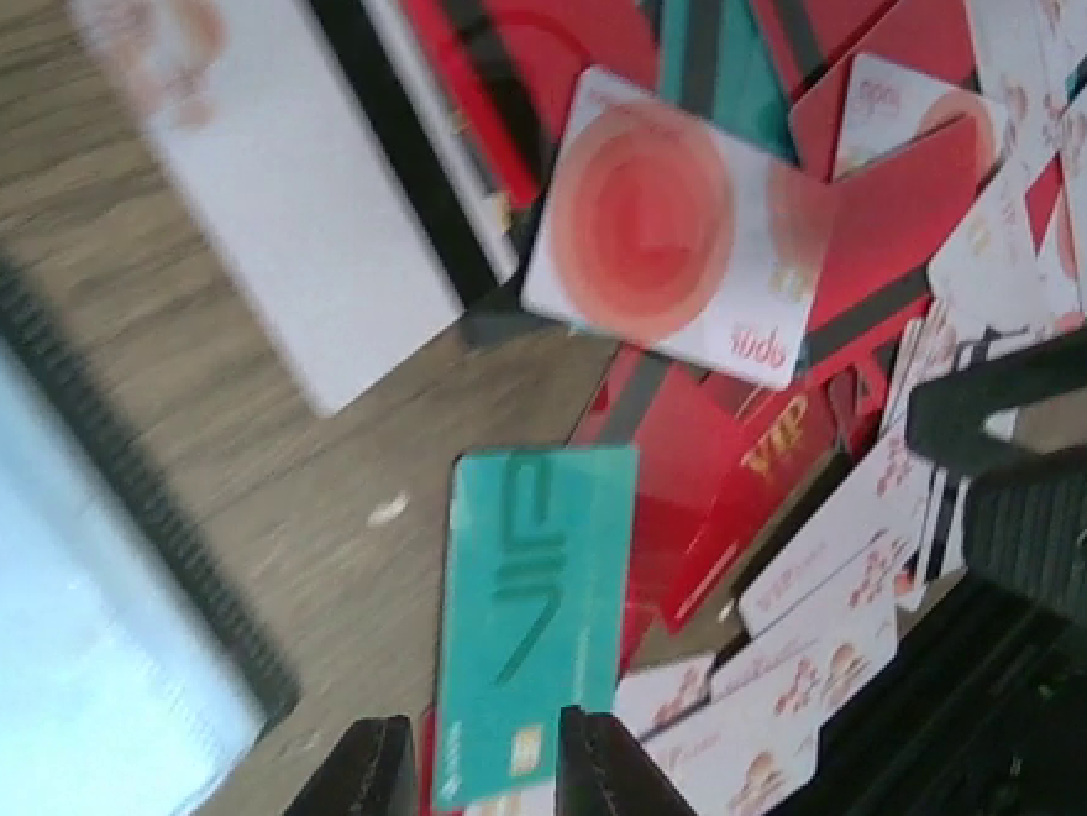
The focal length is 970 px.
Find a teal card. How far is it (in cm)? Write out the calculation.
Position in the image: (539, 515)
Edge pixels: (522, 788), (546, 448)
Span in pixels = √((546 - 522)² + (788 - 448)²) = 341 px
Actual span ≈ 8.6 cm
Distance from the camera = focal length · actual span / span in pixels = 970 · 8.6 / 341 = 24.5 cm
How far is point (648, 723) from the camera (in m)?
0.27
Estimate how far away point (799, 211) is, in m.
0.25
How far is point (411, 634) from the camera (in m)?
0.21
